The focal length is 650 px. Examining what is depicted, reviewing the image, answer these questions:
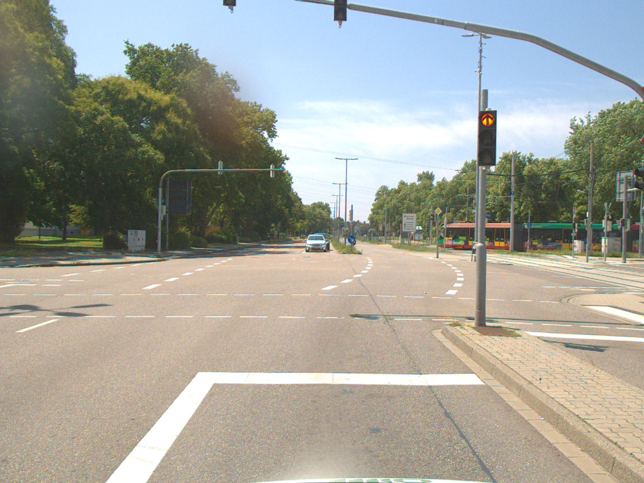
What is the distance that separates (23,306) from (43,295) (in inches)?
91.9

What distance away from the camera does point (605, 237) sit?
63020 mm

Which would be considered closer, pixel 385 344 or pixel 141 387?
pixel 141 387

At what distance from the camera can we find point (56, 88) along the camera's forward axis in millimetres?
41705

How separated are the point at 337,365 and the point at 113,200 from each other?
40.4 metres

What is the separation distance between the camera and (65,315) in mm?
12045

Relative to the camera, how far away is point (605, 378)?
21.0 feet

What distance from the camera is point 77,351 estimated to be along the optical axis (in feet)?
27.7

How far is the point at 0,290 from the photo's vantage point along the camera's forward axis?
1727 cm

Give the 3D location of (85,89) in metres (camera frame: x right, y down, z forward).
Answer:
(-16.39, -10.03, 45.65)

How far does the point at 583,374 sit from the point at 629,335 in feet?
15.8

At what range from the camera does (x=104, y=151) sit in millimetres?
51781

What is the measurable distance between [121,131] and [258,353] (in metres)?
36.6

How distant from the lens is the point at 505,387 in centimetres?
651

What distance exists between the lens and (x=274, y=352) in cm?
837

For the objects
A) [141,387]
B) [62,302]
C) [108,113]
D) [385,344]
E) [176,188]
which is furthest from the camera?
[176,188]

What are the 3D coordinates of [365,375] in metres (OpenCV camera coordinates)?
(0.47, 1.38, 7.05)

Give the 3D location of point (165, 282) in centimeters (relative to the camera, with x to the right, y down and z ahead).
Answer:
(-484, 120, 2026)

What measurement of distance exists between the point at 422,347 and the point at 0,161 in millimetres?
40688

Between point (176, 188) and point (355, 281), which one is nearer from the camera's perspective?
point (355, 281)

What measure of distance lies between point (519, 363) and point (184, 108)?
4291 cm

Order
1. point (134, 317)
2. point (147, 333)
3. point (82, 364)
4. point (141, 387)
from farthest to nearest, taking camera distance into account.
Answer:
point (134, 317)
point (147, 333)
point (82, 364)
point (141, 387)

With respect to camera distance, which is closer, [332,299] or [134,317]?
[134,317]
